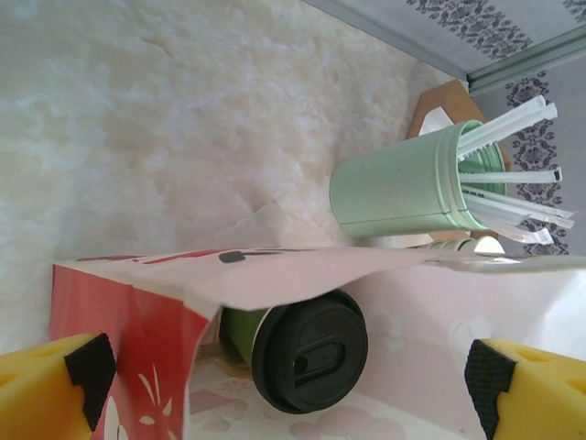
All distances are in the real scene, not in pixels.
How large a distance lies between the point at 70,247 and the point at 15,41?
0.15m

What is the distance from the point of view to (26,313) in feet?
0.80

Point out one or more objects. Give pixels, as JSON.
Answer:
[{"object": "takeout coffee", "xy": [307, 352]}]

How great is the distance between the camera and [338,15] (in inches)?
18.98

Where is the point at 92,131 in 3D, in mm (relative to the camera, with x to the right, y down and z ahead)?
(-152, -71, 279)

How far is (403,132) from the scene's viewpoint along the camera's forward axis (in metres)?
0.54

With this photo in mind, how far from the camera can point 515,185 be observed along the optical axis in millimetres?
698

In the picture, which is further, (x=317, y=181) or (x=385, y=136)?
(x=385, y=136)

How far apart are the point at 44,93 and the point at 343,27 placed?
37.4 cm

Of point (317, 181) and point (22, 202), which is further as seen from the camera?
point (317, 181)

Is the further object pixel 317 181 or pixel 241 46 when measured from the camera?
pixel 317 181

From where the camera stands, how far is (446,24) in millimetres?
570

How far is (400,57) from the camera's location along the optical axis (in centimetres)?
55.7

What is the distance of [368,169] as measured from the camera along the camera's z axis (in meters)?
0.38

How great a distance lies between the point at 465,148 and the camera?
1.189 ft

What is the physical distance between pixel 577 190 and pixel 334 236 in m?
0.49

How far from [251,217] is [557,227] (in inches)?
23.38

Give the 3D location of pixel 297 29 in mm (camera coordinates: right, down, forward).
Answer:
(12, -230, 426)
